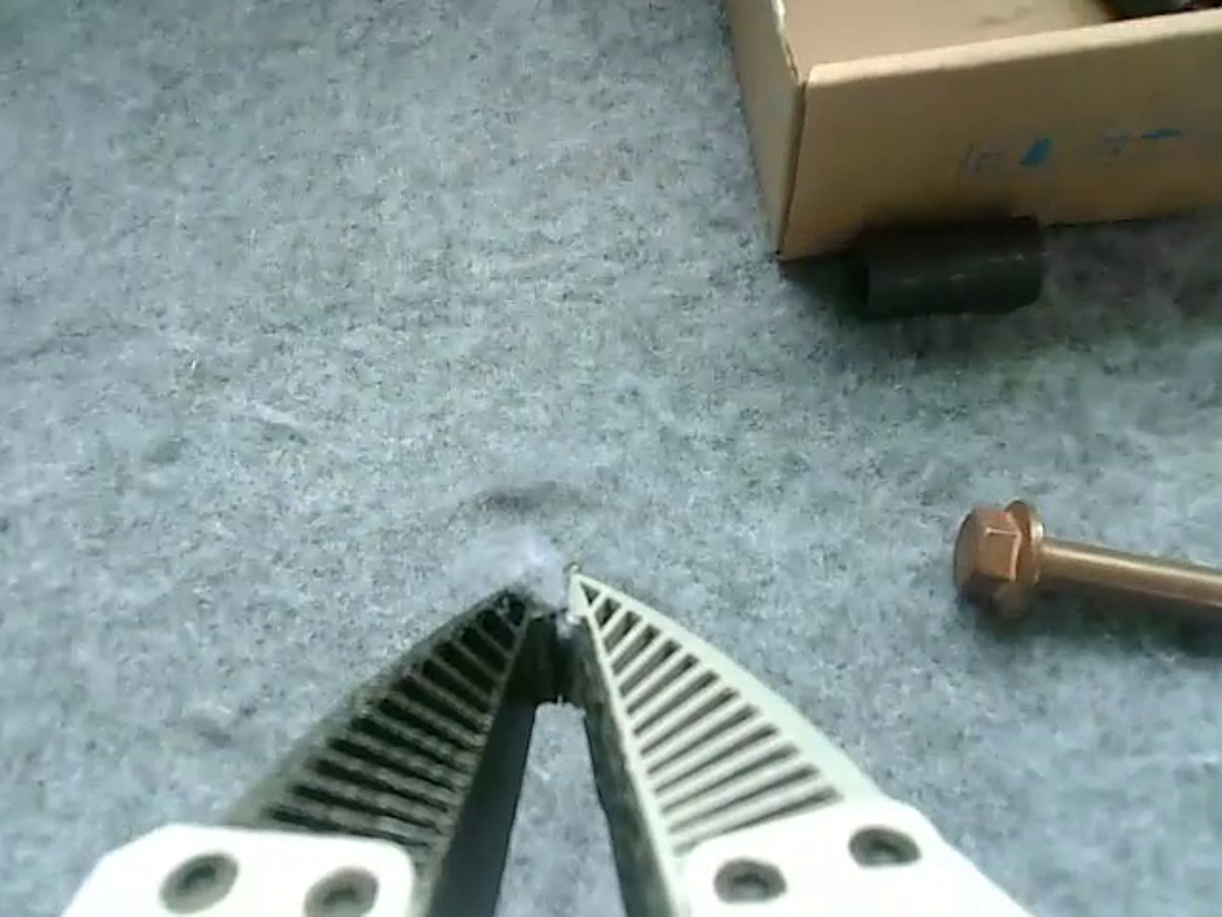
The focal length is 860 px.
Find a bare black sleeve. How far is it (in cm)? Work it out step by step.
Location: (949, 264)
Opposite edges: (941, 220), (946, 312)
Size in pixels = √((946 - 941)² + (312 - 220)²) = 92 px
True size ≈ 1.8 cm
Distance from the camera = focal length × true size / size in pixels = 860 × 1.8 / 92 = 16.8 cm
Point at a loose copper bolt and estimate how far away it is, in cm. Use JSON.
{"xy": [1068, 566], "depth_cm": 14.8}
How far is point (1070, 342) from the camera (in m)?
0.17
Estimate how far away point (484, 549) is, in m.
0.17
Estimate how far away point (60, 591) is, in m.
0.18
